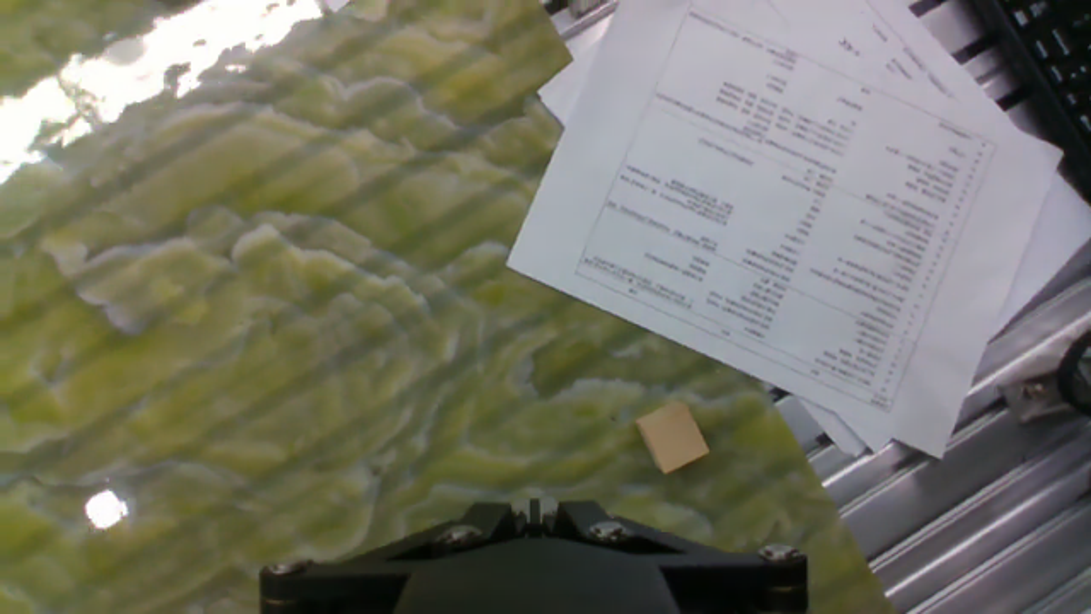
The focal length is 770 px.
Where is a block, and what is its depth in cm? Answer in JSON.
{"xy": [672, 435], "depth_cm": 47.2}
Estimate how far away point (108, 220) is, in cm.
46.5
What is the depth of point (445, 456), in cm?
47.2
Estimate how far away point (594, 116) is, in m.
0.480
